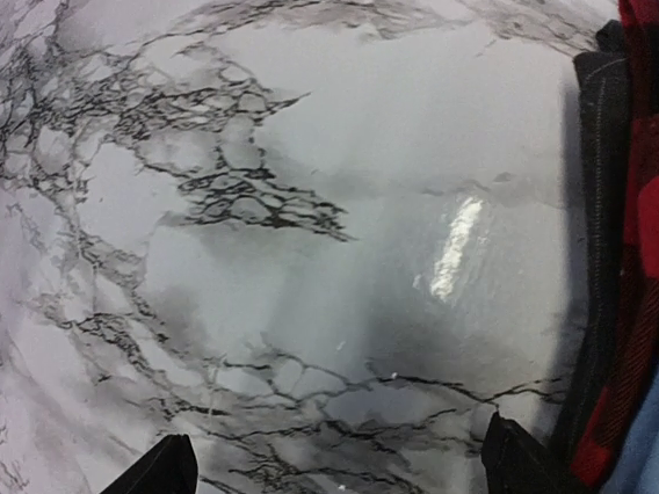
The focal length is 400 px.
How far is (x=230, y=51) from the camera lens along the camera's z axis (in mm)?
156

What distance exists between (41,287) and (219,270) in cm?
10.2

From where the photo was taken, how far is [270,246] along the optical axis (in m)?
0.14

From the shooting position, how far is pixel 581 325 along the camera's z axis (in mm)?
109

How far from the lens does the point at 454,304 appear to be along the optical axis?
0.12 metres

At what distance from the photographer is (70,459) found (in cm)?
13.8

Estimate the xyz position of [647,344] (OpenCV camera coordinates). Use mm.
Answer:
(65, 20, 62)

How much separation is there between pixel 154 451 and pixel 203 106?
130mm

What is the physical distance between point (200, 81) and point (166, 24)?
51mm

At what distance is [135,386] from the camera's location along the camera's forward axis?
13.7 cm

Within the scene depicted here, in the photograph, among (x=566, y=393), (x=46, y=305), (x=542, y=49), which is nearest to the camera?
(x=566, y=393)

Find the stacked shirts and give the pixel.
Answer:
(641, 271)

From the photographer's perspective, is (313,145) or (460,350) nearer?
(460,350)

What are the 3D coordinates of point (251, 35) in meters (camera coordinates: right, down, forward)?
(-0.034, -0.092, 0.155)

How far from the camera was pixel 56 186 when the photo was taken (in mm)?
166

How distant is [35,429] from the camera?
5.72 inches

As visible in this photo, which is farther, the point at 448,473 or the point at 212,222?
the point at 212,222

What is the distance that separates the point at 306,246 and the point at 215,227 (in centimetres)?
3.6
